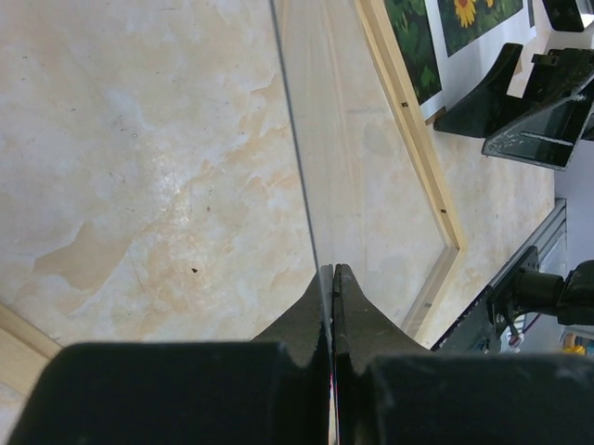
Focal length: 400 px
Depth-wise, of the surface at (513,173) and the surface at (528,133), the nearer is the surface at (528,133).
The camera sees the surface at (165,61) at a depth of 221 mm.
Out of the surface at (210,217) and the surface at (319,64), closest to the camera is the surface at (210,217).
